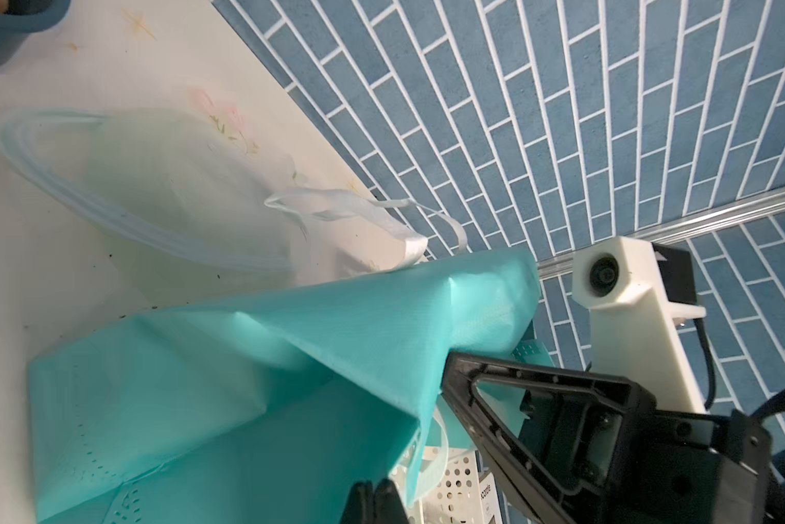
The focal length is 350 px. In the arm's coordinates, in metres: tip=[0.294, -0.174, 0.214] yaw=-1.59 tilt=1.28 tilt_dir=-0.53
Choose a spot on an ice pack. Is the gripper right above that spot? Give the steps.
Ice pack: at (168, 194)
Going straight down, the gripper lands at: (79, 494)
Error right in the picture: about 0.001 m
Error up in the picture: about 0.205 m
Picture right, in the arm's axes = (cos(yaw), sin(yaw)) = (cos(-1.59), sin(-1.59)) = (-0.019, -1.000)
Picture up, in the arm's axes = (-sin(yaw), cos(yaw)) = (1.000, -0.019)
Move = error right * picture right + error up * picture up = 0.001 * (-0.019, -1.000) + 0.205 * (1.000, -0.019) = (0.205, -0.005) m
Goal = tip + move = (0.294, -0.174) + (0.205, -0.005) = (0.499, -0.179) m
Distance to move = sqrt(0.205^2 + (-0.005)^2) = 0.205 m
Lined up (within 0.02 m)? 0.205 >= 0.02, so no
